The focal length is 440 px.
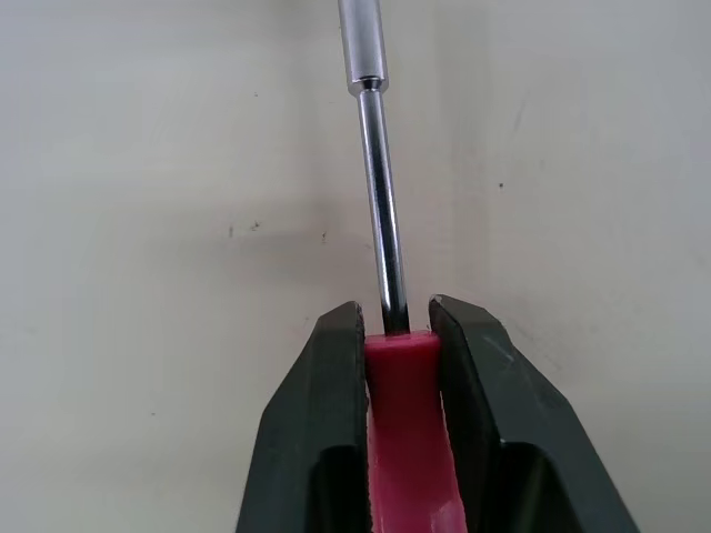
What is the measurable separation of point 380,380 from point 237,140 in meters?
0.076

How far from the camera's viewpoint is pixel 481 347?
0.239 feet

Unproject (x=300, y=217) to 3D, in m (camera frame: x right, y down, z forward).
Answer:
(-0.016, -0.014, 0.118)

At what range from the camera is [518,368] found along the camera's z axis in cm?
6.9

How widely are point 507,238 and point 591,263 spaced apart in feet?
0.077

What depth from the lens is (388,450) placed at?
8.8 cm

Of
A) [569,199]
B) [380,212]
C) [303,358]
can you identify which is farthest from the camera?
[569,199]

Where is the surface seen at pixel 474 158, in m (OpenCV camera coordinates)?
(0.032, -0.030, 0.118)

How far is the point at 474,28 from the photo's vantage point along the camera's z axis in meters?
0.122

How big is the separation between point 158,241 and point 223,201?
2.1cm

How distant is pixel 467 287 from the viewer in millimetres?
114

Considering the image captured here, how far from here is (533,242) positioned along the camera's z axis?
0.380 feet

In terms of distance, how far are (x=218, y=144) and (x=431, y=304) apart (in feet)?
0.240

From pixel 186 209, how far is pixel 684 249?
0.443 ft

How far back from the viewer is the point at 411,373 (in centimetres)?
8.7

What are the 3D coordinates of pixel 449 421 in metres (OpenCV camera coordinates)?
(0.017, 0.028, 0.082)

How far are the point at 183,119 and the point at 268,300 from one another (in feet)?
0.184

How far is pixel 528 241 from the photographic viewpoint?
0.380 feet

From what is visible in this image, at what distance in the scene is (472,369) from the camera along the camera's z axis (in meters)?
0.069

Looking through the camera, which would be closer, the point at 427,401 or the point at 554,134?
the point at 427,401

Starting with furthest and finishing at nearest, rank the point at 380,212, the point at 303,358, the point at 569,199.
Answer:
the point at 569,199 > the point at 380,212 > the point at 303,358

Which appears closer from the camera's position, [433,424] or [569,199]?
[433,424]
